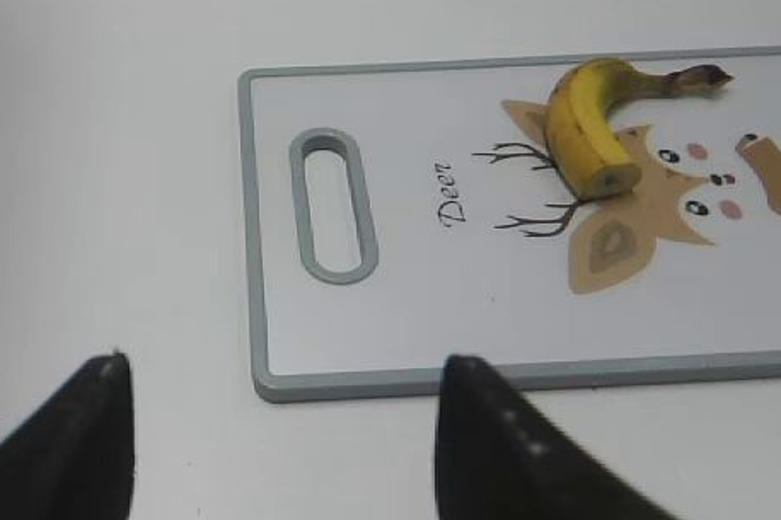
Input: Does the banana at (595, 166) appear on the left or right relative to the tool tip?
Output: Right.
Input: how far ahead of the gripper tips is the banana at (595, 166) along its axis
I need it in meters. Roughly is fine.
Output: 0.32 m.
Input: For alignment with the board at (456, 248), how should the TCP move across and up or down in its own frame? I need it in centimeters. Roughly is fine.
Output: 9 cm right; 11 cm down.
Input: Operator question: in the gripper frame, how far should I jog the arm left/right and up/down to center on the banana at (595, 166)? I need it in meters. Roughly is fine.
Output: 0.17 m right; 0.07 m down.
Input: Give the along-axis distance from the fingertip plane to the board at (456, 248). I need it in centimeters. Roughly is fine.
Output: 30 cm.
